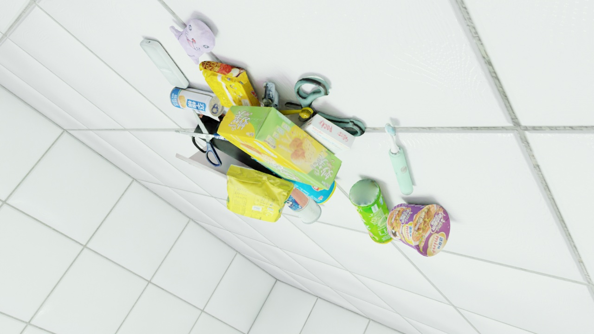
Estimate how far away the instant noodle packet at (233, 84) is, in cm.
86.0
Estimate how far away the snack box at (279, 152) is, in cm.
85.6
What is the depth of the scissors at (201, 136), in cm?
100.4
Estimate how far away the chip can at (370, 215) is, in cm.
101.5
